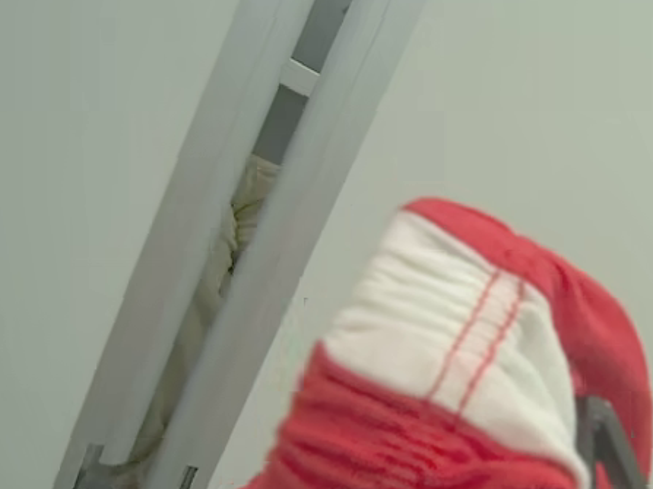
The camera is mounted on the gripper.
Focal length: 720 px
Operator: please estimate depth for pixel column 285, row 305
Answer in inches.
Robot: about 19.4 in
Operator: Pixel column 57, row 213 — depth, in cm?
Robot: about 46.4 cm
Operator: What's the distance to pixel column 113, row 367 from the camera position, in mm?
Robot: about 485 mm
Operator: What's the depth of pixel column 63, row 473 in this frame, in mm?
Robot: about 491 mm
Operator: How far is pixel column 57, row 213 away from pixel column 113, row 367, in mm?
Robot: about 94 mm
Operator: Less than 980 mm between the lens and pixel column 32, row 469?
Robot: yes
